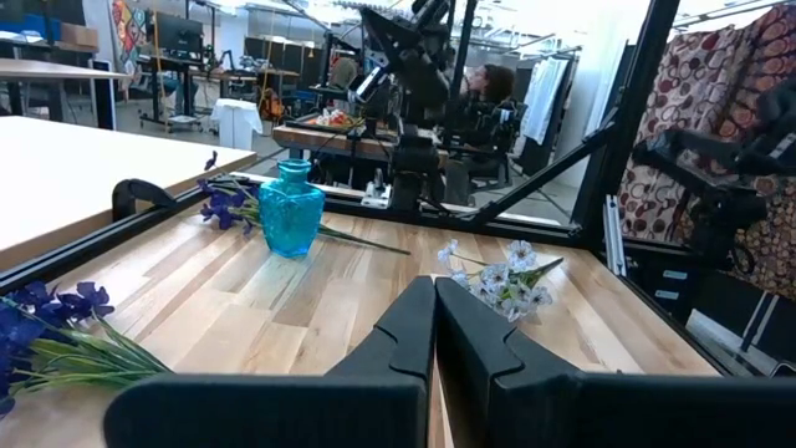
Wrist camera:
Question: longest dimension the blue vase
(Unit: cm) Reply in plain English.
Answer: I'd put the blue vase at 13cm.

Question: I'm wondering whether the blue vase is less wide than 5cm. True or false?
Answer: False.

Question: How much distance separates the camera from the blue vase? (Unit: cm) Reply in plain English.
Answer: Roughly 51cm.

Question: How far does the blue vase located at (290, 208) sit from the pale sprig located at (505, 276)? (Unit: cm) Reply in plain English.
Answer: approx 28cm

